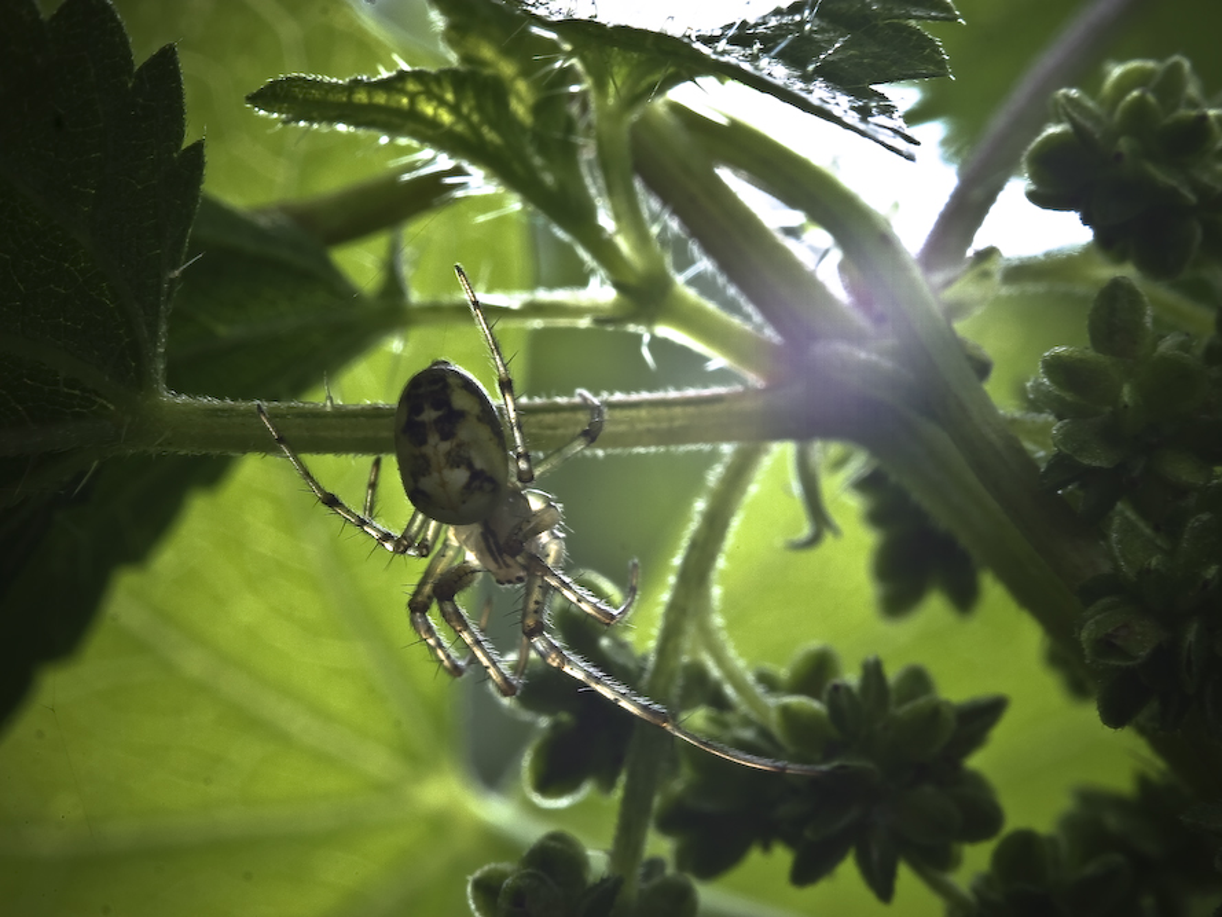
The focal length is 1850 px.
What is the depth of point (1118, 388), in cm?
4.1
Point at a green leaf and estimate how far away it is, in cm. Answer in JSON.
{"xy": [468, 123], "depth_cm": 4.5}
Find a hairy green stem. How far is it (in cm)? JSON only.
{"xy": [378, 425], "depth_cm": 4.3}
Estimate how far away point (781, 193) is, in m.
0.05
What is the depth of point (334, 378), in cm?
5.6
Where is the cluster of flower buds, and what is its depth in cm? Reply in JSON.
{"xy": [1158, 164], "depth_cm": 4.5}
